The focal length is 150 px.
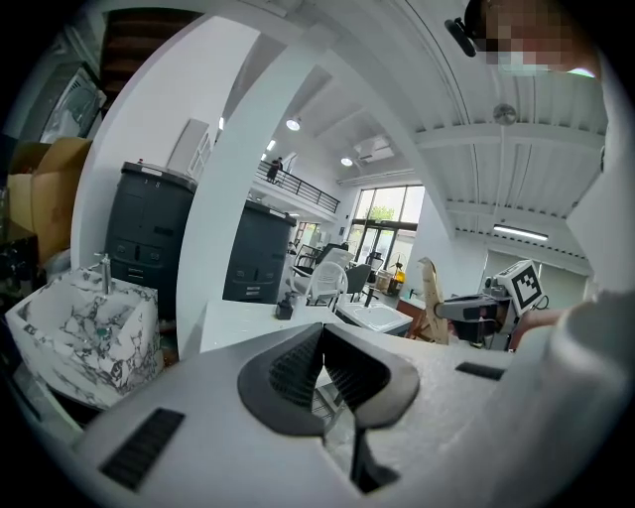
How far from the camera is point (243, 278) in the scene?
94.7 cm

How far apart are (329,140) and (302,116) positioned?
152.5cm

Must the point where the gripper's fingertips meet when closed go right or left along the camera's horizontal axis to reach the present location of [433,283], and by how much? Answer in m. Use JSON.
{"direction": "right", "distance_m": 0.186}

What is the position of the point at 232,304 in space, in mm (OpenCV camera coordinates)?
(-415, 248, 635)

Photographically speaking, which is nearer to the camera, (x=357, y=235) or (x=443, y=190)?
(x=443, y=190)

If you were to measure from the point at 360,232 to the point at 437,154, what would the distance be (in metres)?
5.231

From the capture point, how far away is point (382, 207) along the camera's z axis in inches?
243.56

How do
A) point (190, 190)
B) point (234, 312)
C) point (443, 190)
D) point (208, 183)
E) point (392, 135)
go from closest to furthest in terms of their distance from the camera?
point (208, 183), point (234, 312), point (190, 190), point (392, 135), point (443, 190)

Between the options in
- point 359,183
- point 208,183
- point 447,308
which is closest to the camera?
point 447,308

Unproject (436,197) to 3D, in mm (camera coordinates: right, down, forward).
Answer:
(2147, -1005, 2278)

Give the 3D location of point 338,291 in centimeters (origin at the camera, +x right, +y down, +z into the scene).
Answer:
(21.7, 44.8, 167.6)

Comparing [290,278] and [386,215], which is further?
[386,215]

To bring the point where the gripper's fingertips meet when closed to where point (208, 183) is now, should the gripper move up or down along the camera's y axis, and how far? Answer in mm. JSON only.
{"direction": "up", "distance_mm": 332}

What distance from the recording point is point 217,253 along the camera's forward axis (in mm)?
577

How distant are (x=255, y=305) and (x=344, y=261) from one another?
1.061 meters

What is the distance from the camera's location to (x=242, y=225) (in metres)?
0.860

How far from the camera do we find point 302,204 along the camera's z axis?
6495mm

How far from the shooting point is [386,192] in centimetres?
612.5

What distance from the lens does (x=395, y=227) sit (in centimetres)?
558.1

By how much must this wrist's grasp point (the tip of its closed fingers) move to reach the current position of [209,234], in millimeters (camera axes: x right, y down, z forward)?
(-467, -127, 433)

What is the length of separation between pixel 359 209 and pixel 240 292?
23.003ft

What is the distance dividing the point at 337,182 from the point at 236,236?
24.229 ft

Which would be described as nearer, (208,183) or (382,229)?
(208,183)

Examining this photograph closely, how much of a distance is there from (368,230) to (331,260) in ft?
18.483

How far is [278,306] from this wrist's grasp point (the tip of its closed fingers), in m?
0.671

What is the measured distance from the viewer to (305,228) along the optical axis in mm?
7317

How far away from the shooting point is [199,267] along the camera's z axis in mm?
543
